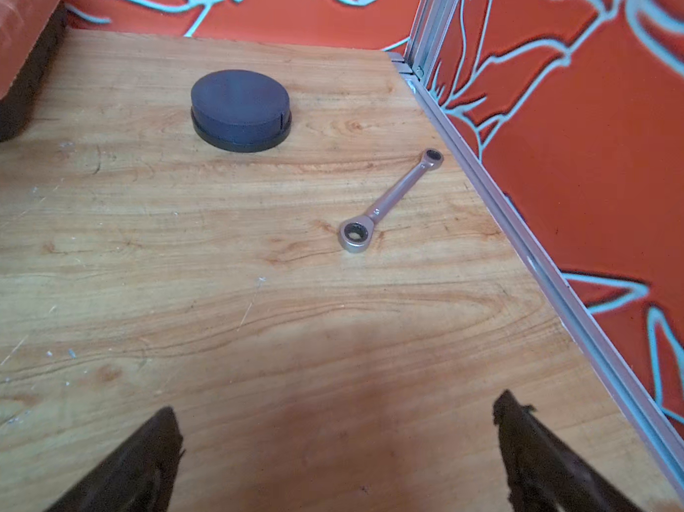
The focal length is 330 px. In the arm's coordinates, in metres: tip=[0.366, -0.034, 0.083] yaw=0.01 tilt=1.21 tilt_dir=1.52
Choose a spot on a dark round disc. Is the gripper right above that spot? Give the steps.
Dark round disc: pixel (241, 115)
Spot straight below the gripper: (313, 471)
Error right in the image ≈ -0.074 m
Error up in the image ≈ 0.214 m
Image right, in the arm's axes = (cos(yaw), sin(yaw)) = (cos(0.01), sin(0.01)) = (1.000, 0.010)
Image up, in the arm's axes = (-sin(yaw), cos(yaw)) = (-0.010, 1.000)
Move = error right × image right + error up × image up = -0.074 × (1.000, 0.010) + 0.214 × (-0.010, 1.000) = (-0.076, 0.213) m
Target = tip + move = (0.366, -0.034) + (-0.076, 0.213) = (0.290, 0.179) m
Distance to move = √((-0.076)² + 0.213²) = 0.226 m
Lined up (within 0.02 m)? 0.226 ≥ 0.02, so no
